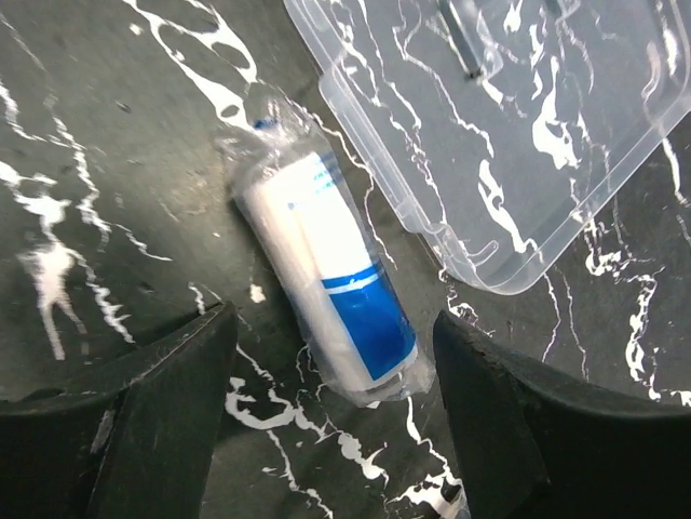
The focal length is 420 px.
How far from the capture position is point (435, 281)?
192mm

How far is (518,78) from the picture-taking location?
0.208 metres

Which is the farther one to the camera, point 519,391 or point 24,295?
point 24,295

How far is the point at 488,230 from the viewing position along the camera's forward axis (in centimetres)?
20.4

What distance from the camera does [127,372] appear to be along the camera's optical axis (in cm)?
8.7

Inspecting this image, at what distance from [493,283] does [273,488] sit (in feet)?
0.439

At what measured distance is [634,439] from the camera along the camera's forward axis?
48 millimetres

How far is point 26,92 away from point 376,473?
0.188 m

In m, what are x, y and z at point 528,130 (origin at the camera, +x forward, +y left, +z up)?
(0.213, -0.096, 0.067)

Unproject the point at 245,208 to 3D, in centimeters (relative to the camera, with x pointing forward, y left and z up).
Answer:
(14.0, 3.0, 1.8)

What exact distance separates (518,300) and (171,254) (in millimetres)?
167

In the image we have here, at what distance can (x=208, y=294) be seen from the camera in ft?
0.491

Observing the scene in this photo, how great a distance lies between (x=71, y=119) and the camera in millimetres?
130

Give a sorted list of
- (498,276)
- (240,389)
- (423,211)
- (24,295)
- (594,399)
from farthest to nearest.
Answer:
(498,276) → (423,211) → (240,389) → (24,295) → (594,399)

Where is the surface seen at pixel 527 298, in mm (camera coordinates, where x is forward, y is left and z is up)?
(218, -98, -19)

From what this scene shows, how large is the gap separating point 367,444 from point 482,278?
9.3 cm

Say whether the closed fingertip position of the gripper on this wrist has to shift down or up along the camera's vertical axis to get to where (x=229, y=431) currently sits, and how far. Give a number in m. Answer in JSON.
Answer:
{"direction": "down", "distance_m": 0.043}

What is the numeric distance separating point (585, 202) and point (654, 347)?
4.57 inches

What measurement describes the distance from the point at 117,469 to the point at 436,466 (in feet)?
0.534

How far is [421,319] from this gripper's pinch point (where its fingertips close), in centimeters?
5.7

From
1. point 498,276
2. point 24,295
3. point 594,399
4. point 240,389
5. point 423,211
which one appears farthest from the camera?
point 498,276

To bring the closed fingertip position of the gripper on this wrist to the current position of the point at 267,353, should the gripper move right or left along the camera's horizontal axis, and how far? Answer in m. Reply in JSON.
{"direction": "left", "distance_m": 0.025}

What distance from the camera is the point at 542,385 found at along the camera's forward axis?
3.16 inches

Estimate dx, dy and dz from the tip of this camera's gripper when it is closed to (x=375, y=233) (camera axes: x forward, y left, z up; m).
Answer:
(0.029, -0.017, 0.031)

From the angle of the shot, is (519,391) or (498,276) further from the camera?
(498,276)

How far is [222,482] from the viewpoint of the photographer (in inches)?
6.07

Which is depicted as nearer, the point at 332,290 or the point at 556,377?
the point at 556,377
